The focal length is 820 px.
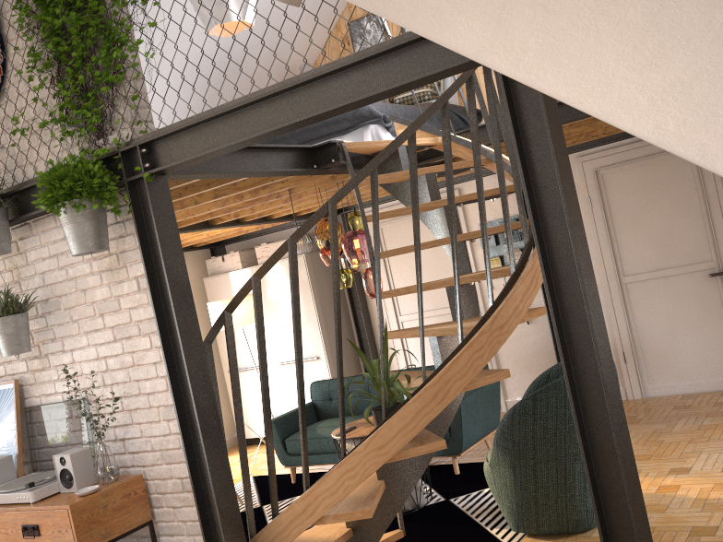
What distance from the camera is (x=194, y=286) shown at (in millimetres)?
9677

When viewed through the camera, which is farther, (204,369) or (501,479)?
(501,479)

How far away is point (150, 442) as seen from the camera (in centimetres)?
410

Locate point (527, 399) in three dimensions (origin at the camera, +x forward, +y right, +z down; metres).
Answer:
(4.47, 0.92, 0.71)

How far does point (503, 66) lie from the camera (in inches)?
35.1

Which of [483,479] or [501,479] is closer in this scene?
[501,479]

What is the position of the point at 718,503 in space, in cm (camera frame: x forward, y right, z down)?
(453, 201, 131)

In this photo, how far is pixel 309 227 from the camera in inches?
147

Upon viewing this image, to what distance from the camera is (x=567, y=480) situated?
445 cm

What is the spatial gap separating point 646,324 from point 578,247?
5.03 metres

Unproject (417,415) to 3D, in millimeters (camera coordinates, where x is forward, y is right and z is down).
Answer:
(3665, 251, 647)

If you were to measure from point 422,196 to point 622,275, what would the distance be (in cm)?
312

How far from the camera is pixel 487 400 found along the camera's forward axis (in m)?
6.59

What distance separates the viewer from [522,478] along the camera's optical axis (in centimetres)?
455

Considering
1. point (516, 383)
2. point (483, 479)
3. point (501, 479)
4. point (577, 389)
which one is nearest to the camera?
point (577, 389)

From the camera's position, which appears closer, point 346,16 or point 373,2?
point 373,2

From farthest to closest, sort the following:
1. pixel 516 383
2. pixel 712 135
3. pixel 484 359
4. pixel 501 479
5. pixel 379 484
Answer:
pixel 516 383
pixel 501 479
pixel 379 484
pixel 484 359
pixel 712 135

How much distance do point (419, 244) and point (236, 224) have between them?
401 cm

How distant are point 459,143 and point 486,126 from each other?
324 mm

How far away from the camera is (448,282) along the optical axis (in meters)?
4.41

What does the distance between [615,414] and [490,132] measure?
2.73 meters

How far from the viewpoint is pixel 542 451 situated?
445cm

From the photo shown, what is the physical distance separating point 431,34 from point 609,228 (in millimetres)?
6846
